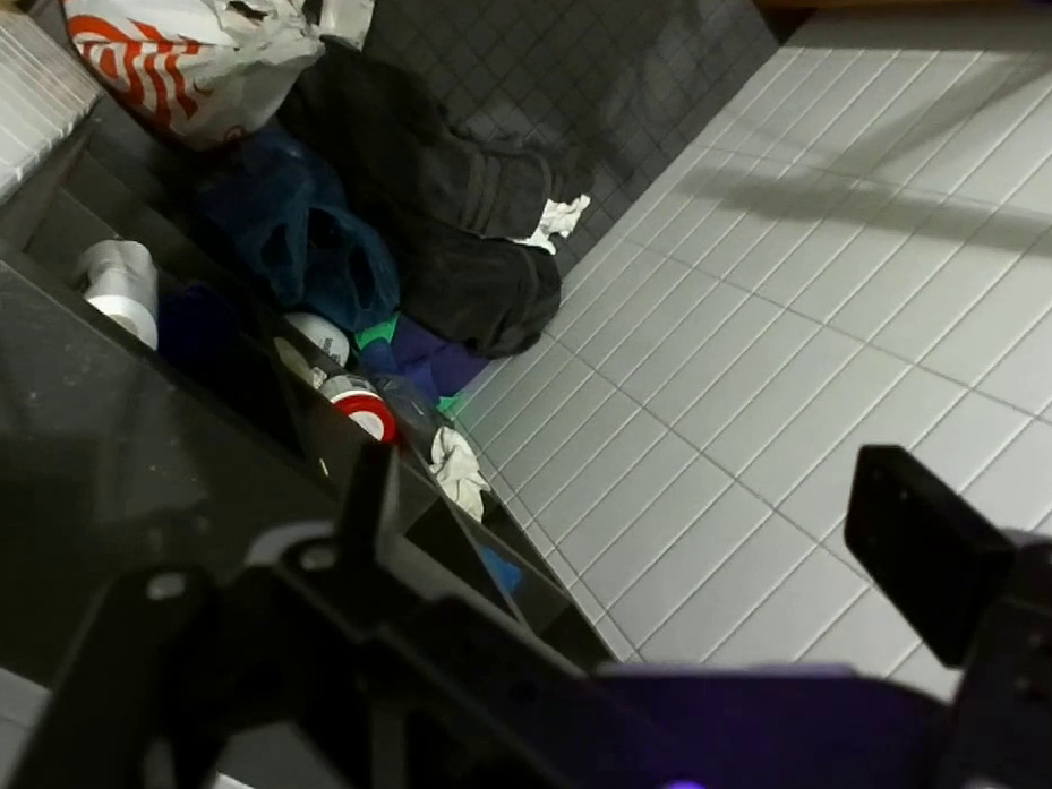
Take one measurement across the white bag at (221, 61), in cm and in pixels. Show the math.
Physical span ≈ 32.2 cm
Edges: (86, 61), (313, 61)
Apparent span = 313 - 86 = 227 px
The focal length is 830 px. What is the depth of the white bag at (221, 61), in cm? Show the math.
Distance = focal length · physical span / apparent span = 830 · 32.2 / 227 = 117.7 cm
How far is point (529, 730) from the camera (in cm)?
7.7
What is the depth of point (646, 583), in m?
1.043
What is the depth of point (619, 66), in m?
1.576
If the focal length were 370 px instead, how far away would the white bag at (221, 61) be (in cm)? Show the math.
Distance = focal length · physical span / apparent span = 370 · 32.2 / 227 = 52.5 cm
